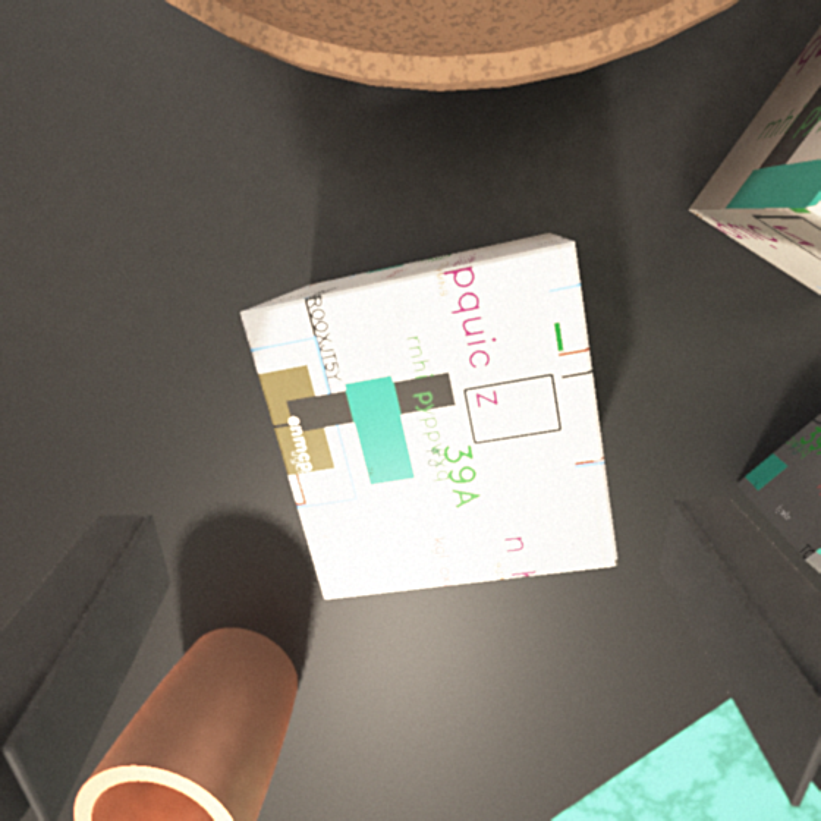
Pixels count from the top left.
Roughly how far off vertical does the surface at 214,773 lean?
~0 degrees.

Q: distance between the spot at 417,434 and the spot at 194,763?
~11.6 centimeters.

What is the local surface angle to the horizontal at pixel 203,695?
~88 degrees.

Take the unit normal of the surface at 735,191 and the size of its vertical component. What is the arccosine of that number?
~90 degrees.

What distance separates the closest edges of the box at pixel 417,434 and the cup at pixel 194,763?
~6.6 centimeters.

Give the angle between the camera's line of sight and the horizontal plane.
~71 degrees.

